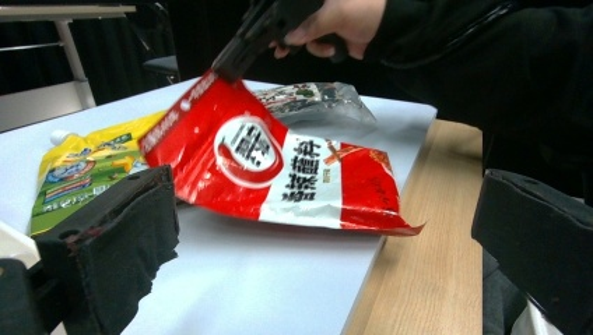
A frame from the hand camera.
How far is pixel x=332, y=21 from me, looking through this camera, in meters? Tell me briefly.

Close to 0.295 metres.

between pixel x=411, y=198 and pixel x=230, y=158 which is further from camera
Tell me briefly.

Pixel x=411, y=198 is deeper.

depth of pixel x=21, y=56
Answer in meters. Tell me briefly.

1.502 metres from the camera.

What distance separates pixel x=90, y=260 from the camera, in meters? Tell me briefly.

Approximately 0.055 metres.

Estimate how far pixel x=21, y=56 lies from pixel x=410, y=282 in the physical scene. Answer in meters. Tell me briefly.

About 2.039 metres apart.

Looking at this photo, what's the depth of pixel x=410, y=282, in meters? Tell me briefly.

Approximately 0.222 metres.

